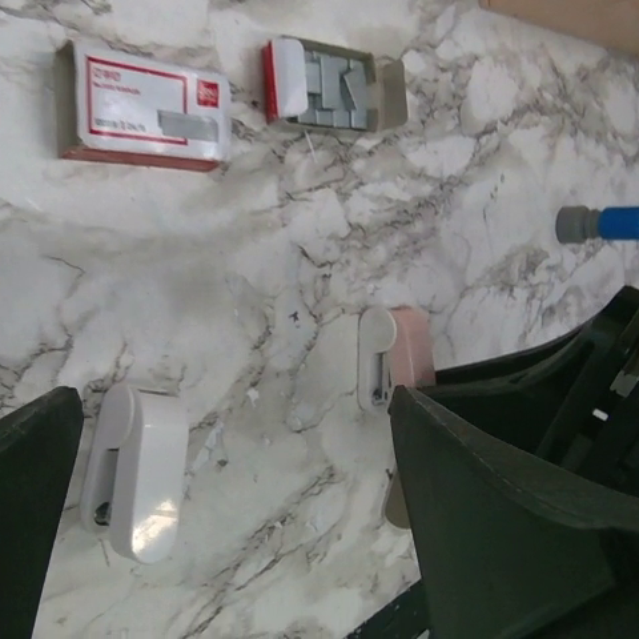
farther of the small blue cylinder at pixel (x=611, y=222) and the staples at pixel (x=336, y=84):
small blue cylinder
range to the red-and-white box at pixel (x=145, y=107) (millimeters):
220
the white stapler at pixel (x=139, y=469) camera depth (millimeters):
212
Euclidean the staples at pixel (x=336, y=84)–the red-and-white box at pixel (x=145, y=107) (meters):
0.112
